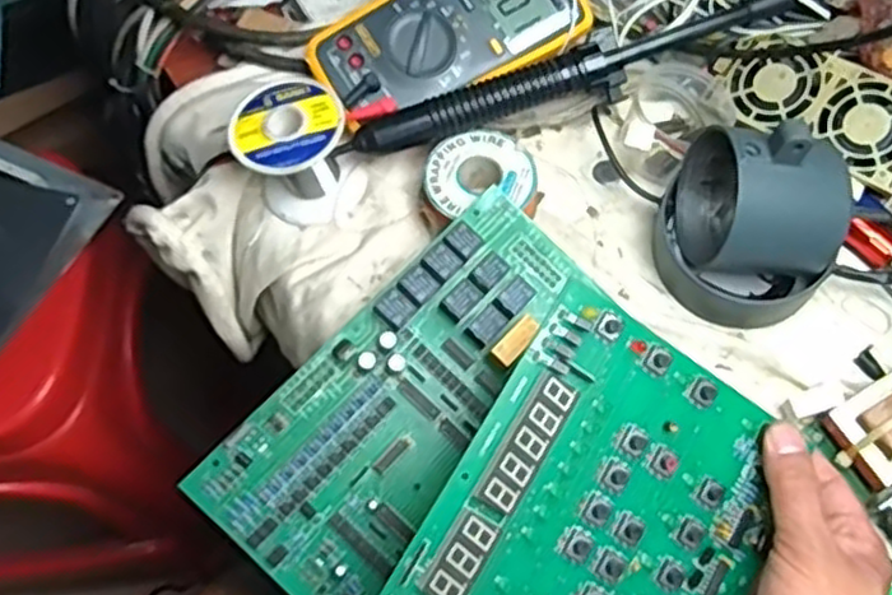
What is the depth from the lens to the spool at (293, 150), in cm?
50.1
